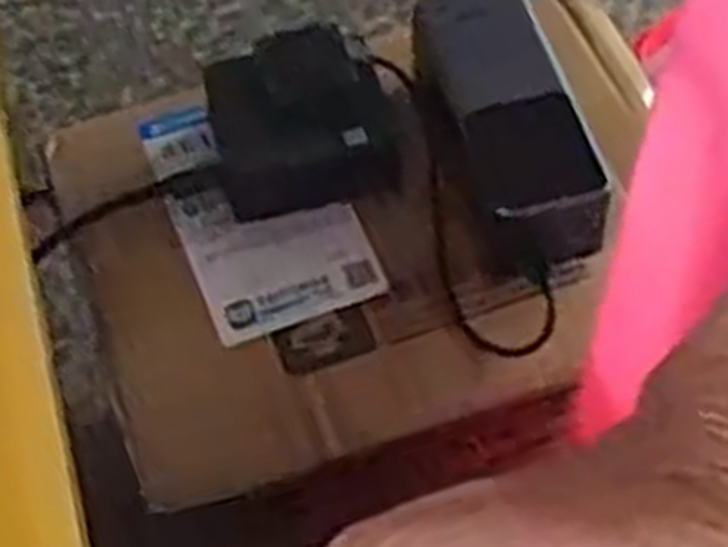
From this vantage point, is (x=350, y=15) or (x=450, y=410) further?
(x=350, y=15)

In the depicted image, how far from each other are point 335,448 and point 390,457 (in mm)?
23

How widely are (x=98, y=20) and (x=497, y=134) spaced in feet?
1.778

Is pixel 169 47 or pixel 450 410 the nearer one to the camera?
pixel 450 410

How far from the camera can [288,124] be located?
0.629 meters

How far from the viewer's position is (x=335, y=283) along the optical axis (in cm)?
62.0

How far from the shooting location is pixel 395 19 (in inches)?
40.91

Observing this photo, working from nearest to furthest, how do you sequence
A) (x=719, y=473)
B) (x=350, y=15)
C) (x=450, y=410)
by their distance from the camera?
1. (x=719, y=473)
2. (x=450, y=410)
3. (x=350, y=15)

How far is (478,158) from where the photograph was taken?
0.614 meters

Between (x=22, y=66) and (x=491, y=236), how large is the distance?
53.7 centimetres

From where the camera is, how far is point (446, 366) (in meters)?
0.600

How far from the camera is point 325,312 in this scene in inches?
24.19

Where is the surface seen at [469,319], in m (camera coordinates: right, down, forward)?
(0.046, 0.020, 0.615)

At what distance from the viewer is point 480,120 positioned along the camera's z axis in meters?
0.611

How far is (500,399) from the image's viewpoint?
0.596 metres

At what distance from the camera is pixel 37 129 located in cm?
102.0

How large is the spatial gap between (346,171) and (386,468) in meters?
0.130

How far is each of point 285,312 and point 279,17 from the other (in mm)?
512

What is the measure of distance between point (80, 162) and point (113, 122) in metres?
0.028

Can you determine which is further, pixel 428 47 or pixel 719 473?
pixel 428 47

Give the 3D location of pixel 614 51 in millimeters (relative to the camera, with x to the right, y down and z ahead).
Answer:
(120, -106, 673)

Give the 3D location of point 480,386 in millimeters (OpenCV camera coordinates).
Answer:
(49, 47, 595)

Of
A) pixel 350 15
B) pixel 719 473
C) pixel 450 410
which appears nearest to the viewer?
pixel 719 473
